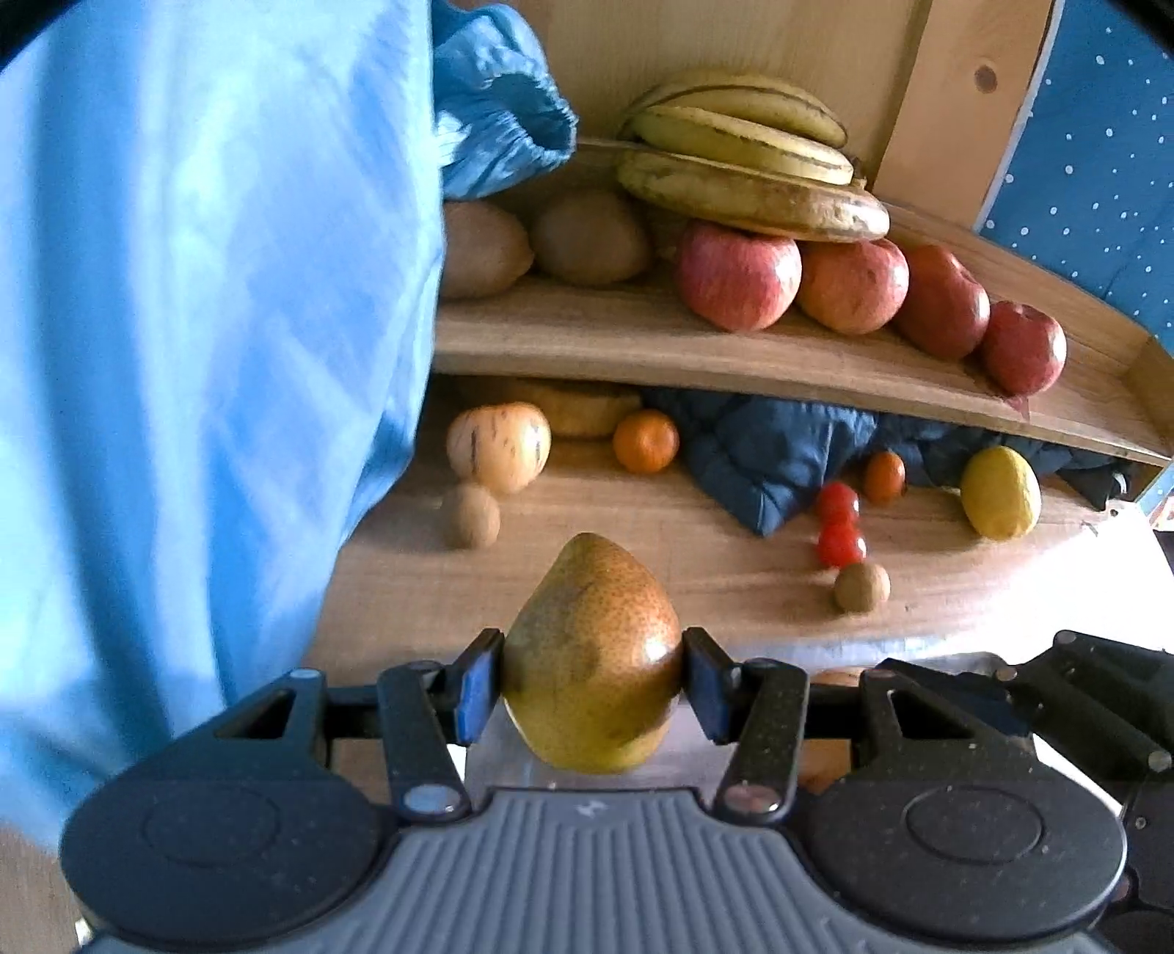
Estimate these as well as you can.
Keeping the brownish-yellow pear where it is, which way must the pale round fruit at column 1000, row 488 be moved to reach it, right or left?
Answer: Left.
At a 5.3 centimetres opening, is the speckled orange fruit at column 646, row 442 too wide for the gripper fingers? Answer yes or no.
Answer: No.
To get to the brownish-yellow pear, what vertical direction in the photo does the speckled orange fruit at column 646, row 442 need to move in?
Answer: Down.
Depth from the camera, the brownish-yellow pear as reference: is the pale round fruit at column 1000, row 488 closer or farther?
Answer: Farther.
